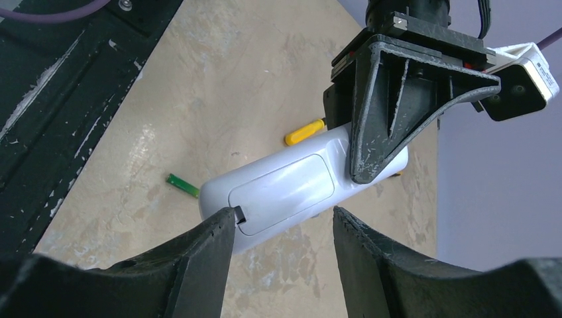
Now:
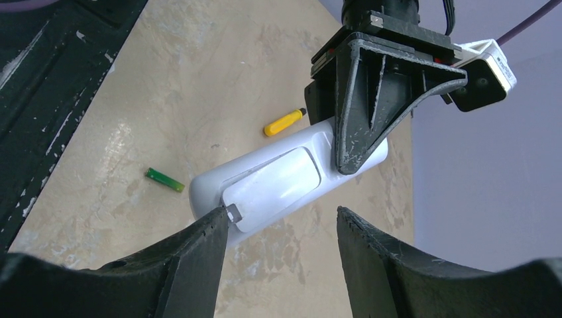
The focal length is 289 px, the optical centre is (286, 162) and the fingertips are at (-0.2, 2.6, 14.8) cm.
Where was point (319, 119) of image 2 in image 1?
[335, 125]
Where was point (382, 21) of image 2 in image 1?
[407, 23]
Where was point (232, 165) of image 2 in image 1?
[244, 170]
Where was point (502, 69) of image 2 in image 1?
[542, 76]
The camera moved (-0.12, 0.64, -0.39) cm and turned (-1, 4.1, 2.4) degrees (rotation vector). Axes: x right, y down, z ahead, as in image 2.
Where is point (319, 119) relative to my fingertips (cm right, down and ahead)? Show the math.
Match in image 1: (335, 125)
Lens distortion: small
Without the rotation = (335, 125) rotated by (1, -4.1, -2.4) degrees = (312, 119)
Shift in x = 312 − 319 = -7 px, too small to triangulate
Depth ≈ 21.3 cm
Right of the camera = (x − centre x) × depth ÷ focal length = (319 − 286) × 21.3 ÷ 289 = 2.4 cm
Down from the camera = (y − centre y) × depth ÷ focal length = (119 − 162) × 21.3 ÷ 289 = -3.2 cm
From the fingertips = (right, down, depth) − fingertips = (2.4, -3.2, 21.3) − (-0.2, 2.6, 14.8) = (2.6, -5.8, 6.5) cm
Between the fingers? no
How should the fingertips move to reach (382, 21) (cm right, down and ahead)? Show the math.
Match in image 1: (407, 23)
Lens distortion: small
Without the rotation = (407, 23) rotated by (1, -4.1, -2.4) degrees = (378, 16)
Shift in y = 16 − 21 = -5 px, too small to triangulate
Depth ≈ 17.8 cm
Right of the camera = (x − centre x) × depth ÷ focal length = (382 − 286) × 17.8 ÷ 289 = 5.9 cm
Down from the camera = (y − centre y) × depth ÷ focal length = (21 − 162) × 17.8 ÷ 289 = -8.7 cm
From the fingertips = (right, down, depth) − fingertips = (5.9, -8.7, 17.8) − (-0.2, 2.6, 14.8) = (6.1, -11.3, 3.0) cm
Between the fingers? no
